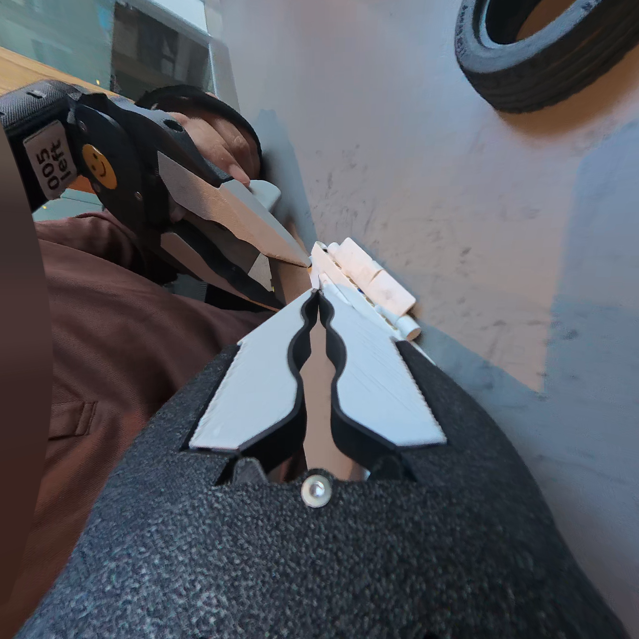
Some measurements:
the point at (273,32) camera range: 0.23 m
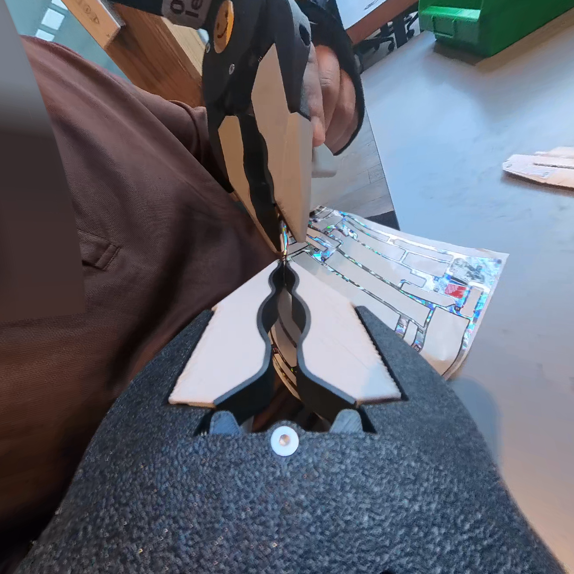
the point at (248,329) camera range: 0.09 m
